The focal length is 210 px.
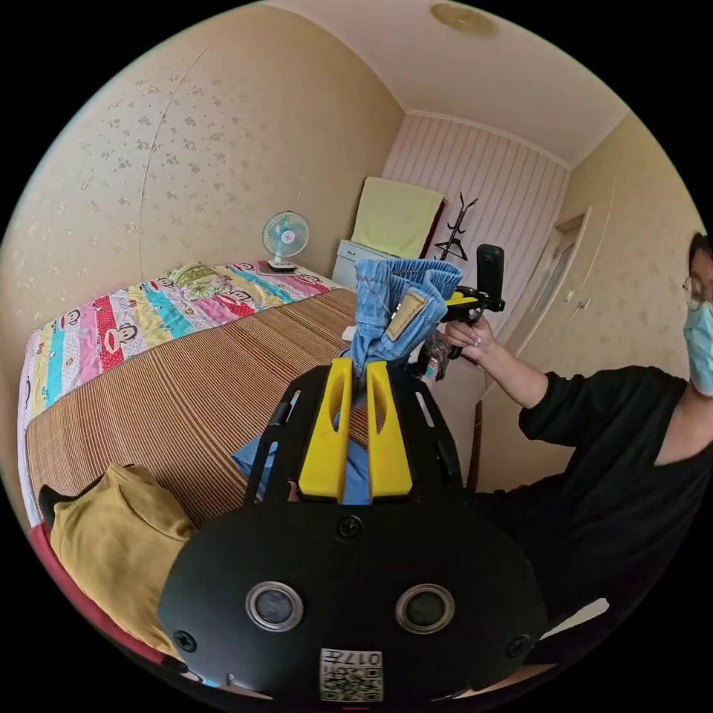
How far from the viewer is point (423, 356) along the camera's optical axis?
1000mm

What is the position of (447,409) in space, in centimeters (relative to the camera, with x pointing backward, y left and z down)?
(-199.1, -86.7, 46.5)

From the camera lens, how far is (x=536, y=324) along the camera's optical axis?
1413 millimetres

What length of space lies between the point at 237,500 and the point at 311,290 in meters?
1.267

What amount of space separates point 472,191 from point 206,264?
9.527ft

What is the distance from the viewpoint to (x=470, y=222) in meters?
2.002

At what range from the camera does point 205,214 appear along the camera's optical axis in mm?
911

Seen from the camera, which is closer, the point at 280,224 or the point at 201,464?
the point at 201,464

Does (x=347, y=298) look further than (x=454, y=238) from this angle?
No

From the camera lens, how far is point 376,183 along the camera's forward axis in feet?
6.307

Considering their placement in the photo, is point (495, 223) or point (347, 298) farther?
point (495, 223)

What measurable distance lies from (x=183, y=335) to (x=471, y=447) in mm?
2115

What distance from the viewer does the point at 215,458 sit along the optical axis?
0.376 meters

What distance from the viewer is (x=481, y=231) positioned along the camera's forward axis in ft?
6.544

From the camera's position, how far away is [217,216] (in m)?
0.996

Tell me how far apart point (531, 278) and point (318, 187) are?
2.635 metres

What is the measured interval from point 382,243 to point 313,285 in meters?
1.360

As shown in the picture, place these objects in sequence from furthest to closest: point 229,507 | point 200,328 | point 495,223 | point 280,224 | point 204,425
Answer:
point 495,223
point 280,224
point 200,328
point 204,425
point 229,507

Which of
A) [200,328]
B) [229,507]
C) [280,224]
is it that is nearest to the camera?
[229,507]

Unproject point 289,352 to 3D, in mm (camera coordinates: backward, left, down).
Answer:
(-772, 280, -44)

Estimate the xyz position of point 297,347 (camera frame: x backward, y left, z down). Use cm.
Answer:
(-80.8, 25.9, -6.3)

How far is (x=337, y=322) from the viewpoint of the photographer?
1.066m

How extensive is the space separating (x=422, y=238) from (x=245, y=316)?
2.079 m
